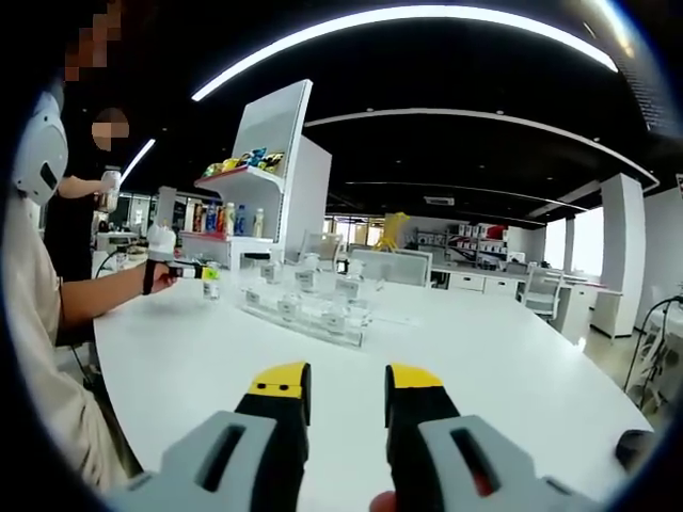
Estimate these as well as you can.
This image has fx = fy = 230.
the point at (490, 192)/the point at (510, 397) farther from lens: the point at (490, 192)
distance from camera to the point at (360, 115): 2.68 metres
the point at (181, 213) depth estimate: 5.85 metres
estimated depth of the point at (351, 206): 5.45 metres
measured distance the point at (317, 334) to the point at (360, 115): 3.08 metres
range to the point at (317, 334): 0.43 metres
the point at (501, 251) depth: 4.74 metres
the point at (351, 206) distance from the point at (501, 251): 3.96 metres
